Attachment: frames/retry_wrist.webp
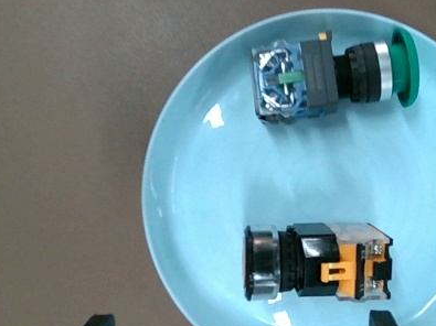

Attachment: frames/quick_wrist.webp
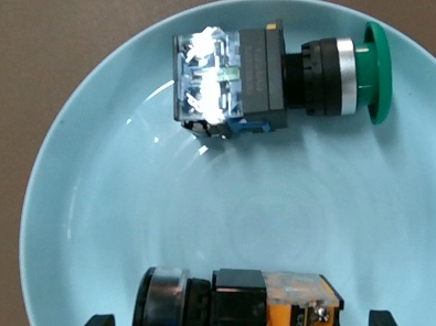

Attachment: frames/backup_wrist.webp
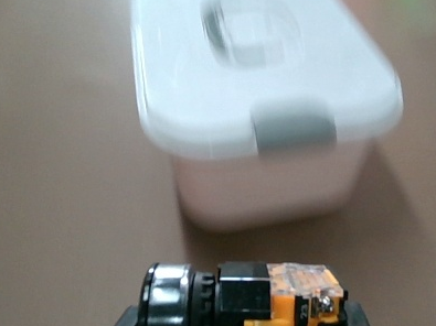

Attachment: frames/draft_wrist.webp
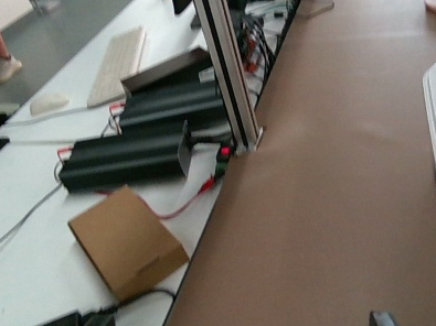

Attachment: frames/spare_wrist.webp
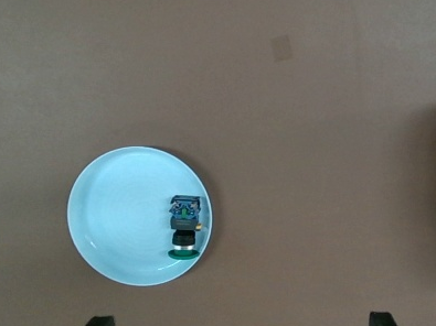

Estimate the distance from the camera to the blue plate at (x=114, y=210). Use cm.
~58.1 cm
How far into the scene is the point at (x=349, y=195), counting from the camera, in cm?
~54.7 cm
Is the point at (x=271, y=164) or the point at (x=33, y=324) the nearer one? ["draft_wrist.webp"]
the point at (x=33, y=324)
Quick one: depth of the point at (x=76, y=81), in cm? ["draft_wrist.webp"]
~133.0 cm
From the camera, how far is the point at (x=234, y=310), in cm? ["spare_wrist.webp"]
~58.7 cm
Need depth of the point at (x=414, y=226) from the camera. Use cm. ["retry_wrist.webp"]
~21.3 cm
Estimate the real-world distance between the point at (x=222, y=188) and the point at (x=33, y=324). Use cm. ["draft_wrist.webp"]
~36.0 cm
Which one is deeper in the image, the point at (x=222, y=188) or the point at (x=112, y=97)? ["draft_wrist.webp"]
the point at (x=112, y=97)
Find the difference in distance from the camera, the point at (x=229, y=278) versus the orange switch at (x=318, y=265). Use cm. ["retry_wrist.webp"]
~3.9 cm
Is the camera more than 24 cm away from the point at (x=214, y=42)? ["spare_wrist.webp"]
yes
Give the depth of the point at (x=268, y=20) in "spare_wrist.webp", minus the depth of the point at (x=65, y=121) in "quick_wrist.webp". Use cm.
35.2 cm
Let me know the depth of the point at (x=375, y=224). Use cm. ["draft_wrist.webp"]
~63.0 cm
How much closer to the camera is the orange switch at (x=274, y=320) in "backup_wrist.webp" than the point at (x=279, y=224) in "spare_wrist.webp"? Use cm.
42.8 cm
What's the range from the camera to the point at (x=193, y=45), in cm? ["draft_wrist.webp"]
~132.5 cm
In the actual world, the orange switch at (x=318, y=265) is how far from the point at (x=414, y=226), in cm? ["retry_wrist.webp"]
~6.5 cm
